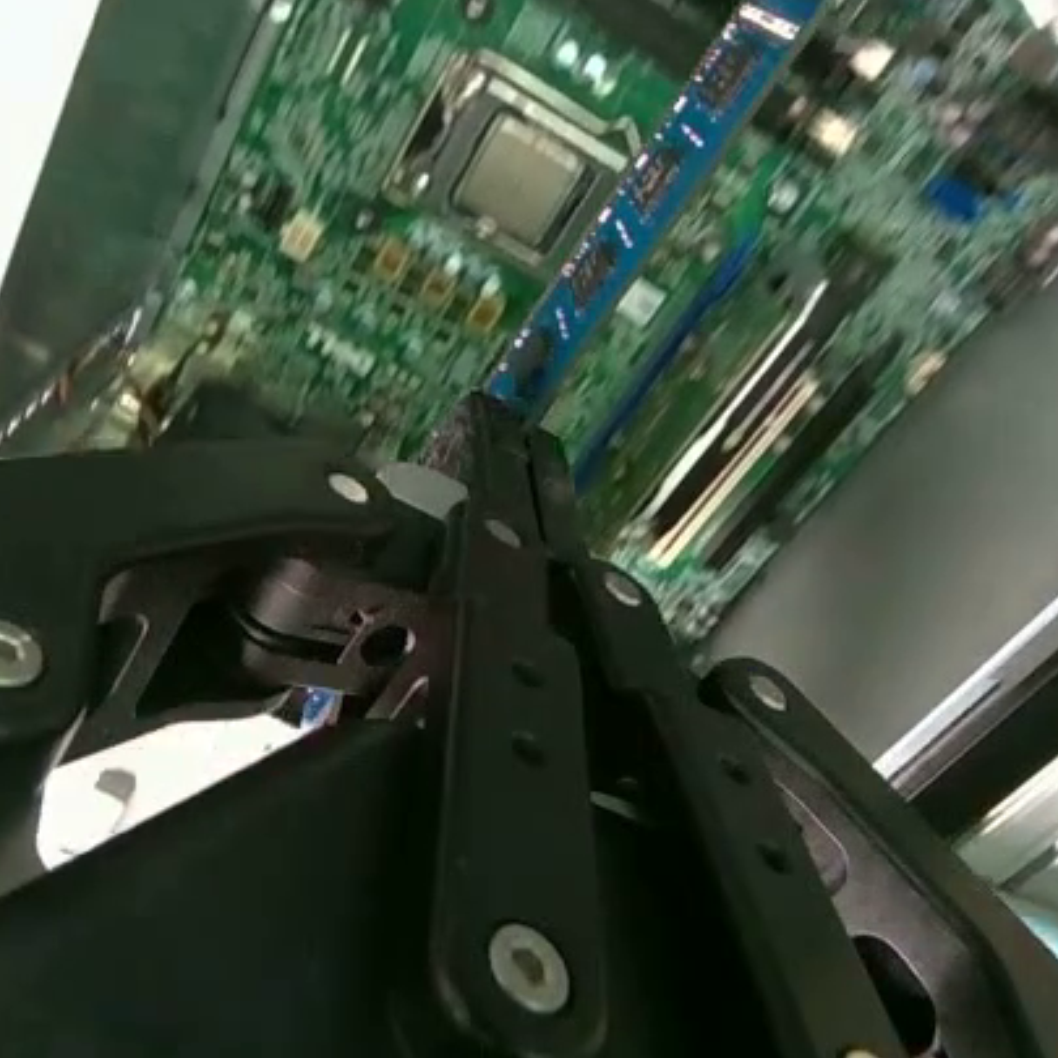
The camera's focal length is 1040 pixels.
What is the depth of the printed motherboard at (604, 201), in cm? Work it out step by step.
Actual span ≈ 24.9 cm
Edges: (257, 57), (954, 347)
Apparent span = √((954 - 257)² + (347 - 57)²) = 755 px
Depth = focal length · actual span / apparent span = 1040 · 24.9 / 755 = 34.3 cm
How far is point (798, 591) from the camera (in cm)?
36.7
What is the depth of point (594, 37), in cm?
31.4
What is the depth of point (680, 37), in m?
0.310
